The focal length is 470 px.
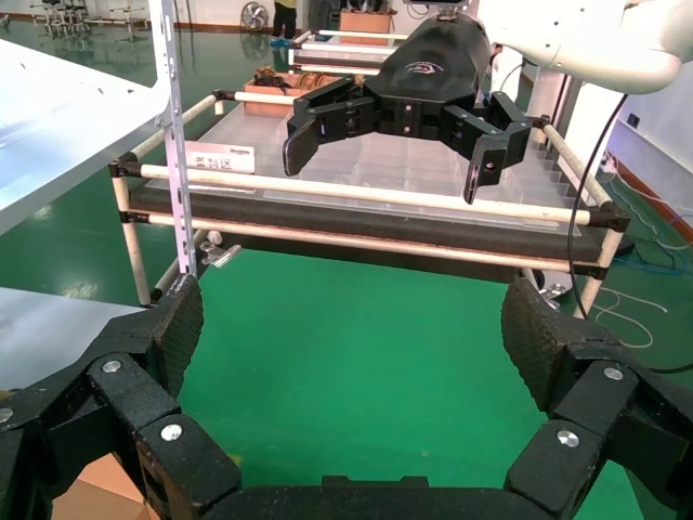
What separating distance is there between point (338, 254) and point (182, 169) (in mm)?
468

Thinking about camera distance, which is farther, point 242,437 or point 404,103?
point 242,437

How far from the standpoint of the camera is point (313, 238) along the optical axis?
103.4 centimetres

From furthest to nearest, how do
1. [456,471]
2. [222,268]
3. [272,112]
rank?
[272,112] > [222,268] > [456,471]

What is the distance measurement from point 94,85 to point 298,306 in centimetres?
42.4

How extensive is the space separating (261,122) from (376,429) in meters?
1.131

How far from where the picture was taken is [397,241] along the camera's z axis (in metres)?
1.031

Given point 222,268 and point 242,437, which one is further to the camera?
point 222,268

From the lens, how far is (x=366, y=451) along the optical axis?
524 mm

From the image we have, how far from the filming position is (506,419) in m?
0.576

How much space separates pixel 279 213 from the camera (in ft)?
3.418

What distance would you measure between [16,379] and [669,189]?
330.9 cm

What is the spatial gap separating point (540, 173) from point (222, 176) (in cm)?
81.3

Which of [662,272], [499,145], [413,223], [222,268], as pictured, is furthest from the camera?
[662,272]

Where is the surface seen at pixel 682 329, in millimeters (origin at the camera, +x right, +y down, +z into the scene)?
(1432, 298, 2044)

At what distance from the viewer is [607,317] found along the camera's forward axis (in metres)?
2.079

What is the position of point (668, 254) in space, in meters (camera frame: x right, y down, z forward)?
(1.730, -0.032, 2.581)

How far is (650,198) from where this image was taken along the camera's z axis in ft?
9.915

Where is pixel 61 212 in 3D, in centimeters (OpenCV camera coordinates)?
(-155.3, -25.7, 249.5)

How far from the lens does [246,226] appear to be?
3.461 feet

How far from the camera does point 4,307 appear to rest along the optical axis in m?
0.870

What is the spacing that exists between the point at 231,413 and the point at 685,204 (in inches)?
118.85

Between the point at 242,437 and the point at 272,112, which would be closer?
the point at 242,437
